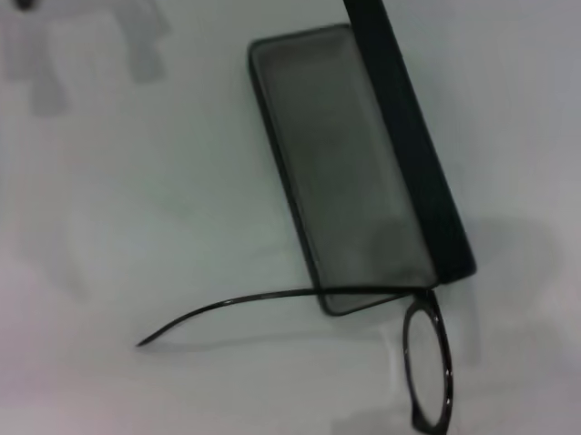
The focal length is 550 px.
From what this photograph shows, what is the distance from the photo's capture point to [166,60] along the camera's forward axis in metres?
0.350

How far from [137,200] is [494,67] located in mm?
256

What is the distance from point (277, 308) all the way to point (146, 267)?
0.265ft

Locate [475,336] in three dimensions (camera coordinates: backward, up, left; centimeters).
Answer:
(-34.6, -7.4, -11.6)

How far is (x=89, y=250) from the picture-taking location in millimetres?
322

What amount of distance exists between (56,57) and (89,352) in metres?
0.180

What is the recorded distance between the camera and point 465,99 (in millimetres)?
377

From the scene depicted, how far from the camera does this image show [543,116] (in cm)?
38.4

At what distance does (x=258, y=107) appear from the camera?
0.353 m

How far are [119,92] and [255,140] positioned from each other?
0.088 m

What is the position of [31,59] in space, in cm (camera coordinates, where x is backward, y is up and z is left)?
(-34.3, 9.7, 15.9)

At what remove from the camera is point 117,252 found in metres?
0.324

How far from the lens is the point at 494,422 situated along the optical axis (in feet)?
1.107

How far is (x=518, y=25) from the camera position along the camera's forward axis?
39.5cm

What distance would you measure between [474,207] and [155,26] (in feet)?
0.776

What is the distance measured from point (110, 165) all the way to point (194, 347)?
0.120 m

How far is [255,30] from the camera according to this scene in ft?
1.187

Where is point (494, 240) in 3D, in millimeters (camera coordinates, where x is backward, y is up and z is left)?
(-361, -15, -133)
